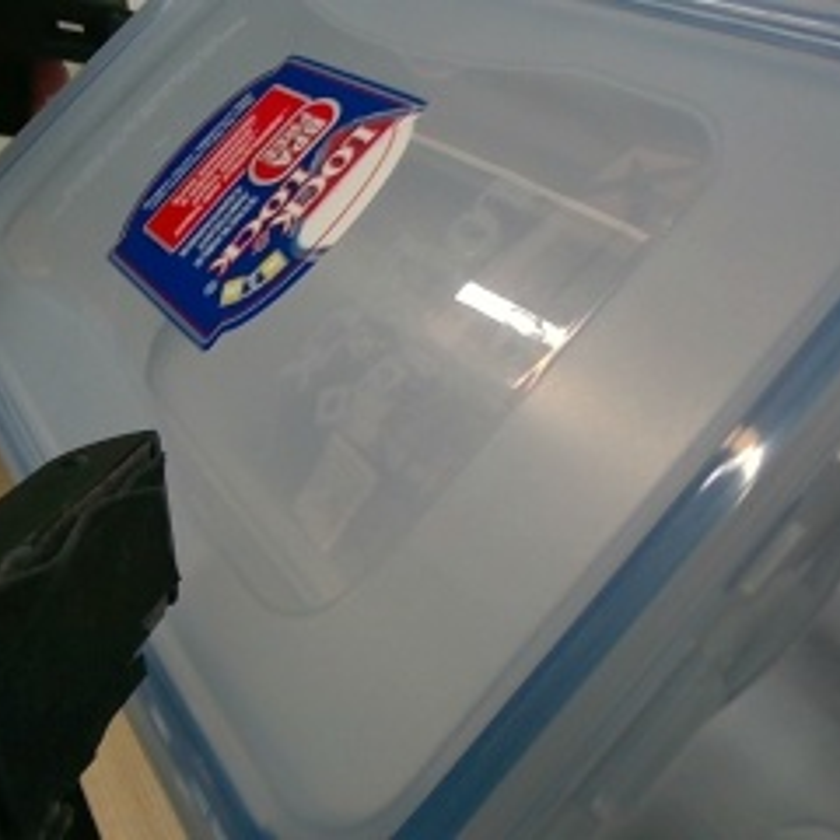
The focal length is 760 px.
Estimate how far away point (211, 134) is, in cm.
14.4
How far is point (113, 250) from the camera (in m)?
0.142
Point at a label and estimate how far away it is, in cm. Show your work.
Location: (267, 183)
Endpoints: (153, 300), (370, 82)
Span in pixels = sqrt((370 - 153)^2 + (300 - 82)^2) = 308 px
Physical span: about 5.3 cm
Depth = focal length * physical span / span in pixels = 760 * 5.3 / 308 = 13.1 cm
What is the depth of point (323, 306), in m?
0.111
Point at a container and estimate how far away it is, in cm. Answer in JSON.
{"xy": [418, 229], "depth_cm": 11.0}
